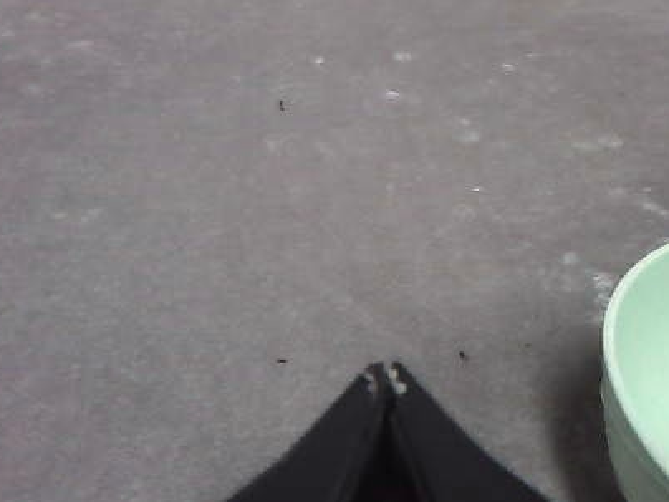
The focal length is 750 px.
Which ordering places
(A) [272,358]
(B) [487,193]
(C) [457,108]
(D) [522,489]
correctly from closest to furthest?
(D) [522,489], (A) [272,358], (B) [487,193], (C) [457,108]

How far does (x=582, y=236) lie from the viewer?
377 millimetres

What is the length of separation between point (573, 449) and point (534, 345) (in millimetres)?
55

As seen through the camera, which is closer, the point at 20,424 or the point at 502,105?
the point at 20,424

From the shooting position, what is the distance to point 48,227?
0.393 meters

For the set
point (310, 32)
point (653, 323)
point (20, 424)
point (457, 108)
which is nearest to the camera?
point (653, 323)

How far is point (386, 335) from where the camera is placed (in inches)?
12.63

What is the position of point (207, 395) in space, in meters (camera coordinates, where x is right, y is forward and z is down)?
(-0.049, 0.296, 0.056)

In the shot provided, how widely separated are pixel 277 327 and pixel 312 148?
0.164 m

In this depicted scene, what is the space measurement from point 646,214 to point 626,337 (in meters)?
0.195

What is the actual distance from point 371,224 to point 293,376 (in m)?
0.114

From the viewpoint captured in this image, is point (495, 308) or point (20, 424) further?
point (495, 308)

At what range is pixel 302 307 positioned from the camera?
13.30 inches

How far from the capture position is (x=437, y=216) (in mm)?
395

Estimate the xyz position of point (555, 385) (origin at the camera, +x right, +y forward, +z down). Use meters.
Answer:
(0.088, 0.294, 0.053)

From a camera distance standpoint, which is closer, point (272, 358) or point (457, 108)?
point (272, 358)

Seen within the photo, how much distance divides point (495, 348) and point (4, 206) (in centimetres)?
26.8

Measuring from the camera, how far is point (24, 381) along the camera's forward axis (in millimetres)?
305

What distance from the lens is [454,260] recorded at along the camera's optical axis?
36.3cm

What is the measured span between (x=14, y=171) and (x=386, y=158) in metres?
0.213

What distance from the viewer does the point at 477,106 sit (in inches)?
19.86

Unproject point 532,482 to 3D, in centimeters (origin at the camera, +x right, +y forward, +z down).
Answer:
(6.8, 25.8, 8.0)

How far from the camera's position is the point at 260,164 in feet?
1.458
